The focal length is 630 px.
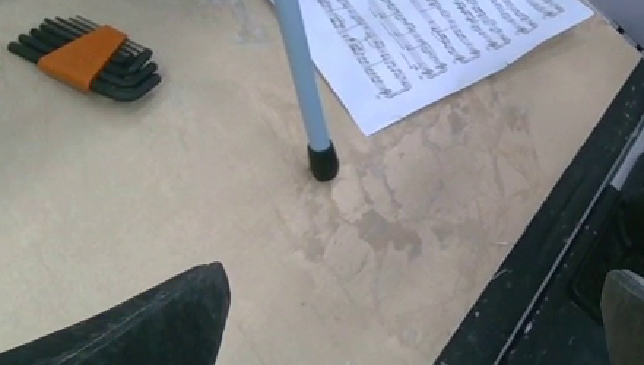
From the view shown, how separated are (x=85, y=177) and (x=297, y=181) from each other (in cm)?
12.3

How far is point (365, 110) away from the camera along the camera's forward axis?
0.47 metres

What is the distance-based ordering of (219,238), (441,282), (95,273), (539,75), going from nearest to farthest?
(95,273) → (219,238) → (441,282) → (539,75)

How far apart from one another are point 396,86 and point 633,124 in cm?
25.9

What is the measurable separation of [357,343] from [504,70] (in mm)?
292

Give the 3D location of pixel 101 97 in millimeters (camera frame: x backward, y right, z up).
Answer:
(-414, -131, 52)

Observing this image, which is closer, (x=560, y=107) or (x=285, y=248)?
(x=285, y=248)

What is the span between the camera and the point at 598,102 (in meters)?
0.57

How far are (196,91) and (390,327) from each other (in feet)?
0.66

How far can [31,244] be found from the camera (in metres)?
0.36

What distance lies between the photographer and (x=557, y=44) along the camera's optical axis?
591 mm

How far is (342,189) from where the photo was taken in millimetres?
435

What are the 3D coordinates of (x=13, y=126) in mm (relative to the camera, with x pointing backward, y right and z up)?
(-389, -168, 32)

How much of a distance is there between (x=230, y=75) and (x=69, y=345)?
36.2cm

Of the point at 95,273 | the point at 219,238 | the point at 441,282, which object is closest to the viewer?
the point at 95,273

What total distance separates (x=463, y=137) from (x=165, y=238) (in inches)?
9.36

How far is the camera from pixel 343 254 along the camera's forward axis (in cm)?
41.3

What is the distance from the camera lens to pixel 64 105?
1.324 feet

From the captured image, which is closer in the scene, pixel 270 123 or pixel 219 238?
pixel 219 238

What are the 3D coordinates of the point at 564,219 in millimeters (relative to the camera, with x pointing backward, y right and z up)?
(-487, 196, -31)

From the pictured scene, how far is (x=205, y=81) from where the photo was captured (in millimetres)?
443

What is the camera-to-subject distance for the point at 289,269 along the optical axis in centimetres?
39.7

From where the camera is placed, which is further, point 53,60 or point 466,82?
point 466,82
